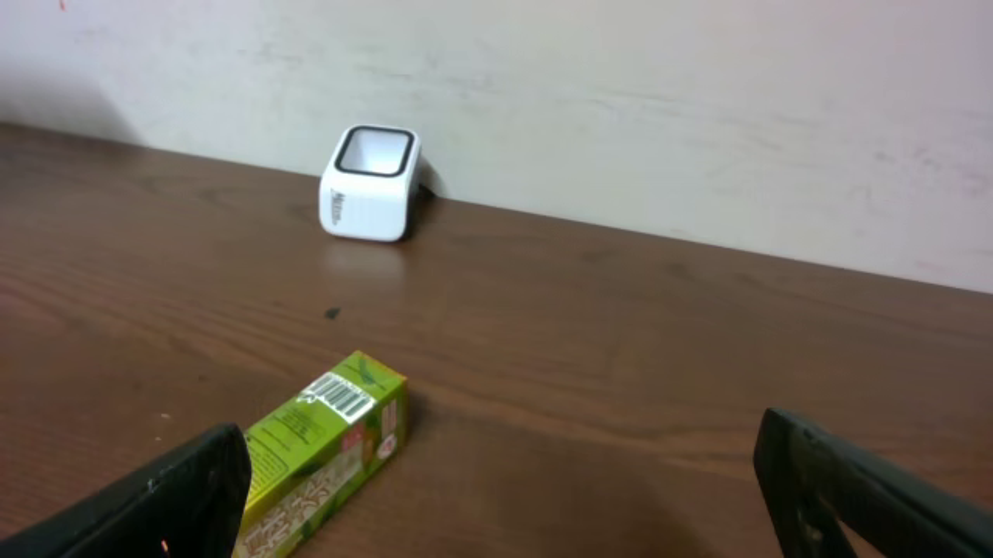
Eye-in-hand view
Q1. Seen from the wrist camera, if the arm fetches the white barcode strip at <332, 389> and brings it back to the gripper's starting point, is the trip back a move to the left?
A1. no

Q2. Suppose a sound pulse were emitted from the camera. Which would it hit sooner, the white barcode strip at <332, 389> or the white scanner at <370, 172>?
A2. the white barcode strip

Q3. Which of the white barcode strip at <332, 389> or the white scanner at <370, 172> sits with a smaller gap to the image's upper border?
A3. the white scanner

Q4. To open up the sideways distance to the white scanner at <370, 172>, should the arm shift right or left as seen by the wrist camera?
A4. right

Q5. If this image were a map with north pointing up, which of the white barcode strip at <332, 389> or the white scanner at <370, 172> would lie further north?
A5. the white scanner

